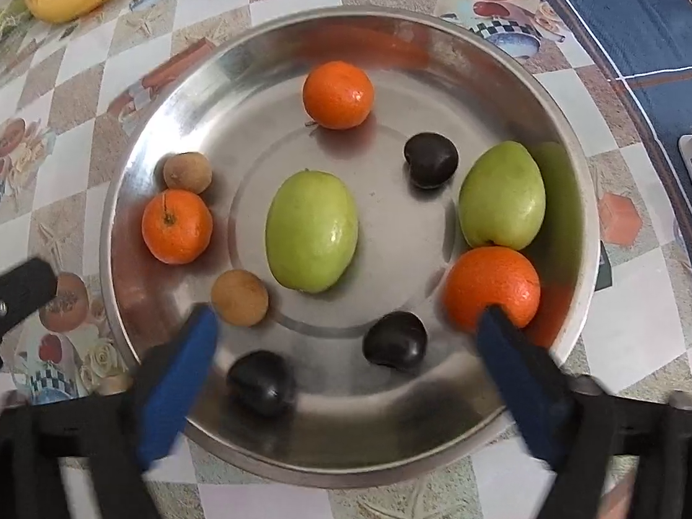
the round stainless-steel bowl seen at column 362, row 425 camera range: 5.6 inches
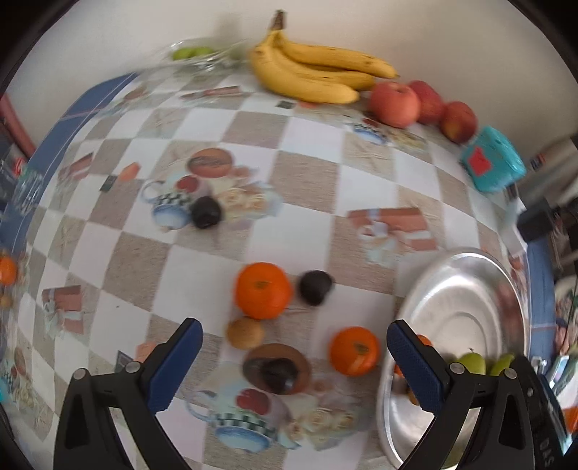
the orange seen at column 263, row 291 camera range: 5.4 inches
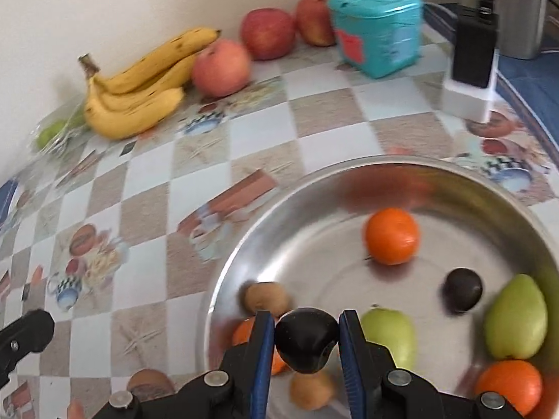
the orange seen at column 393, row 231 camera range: 7.2 inches
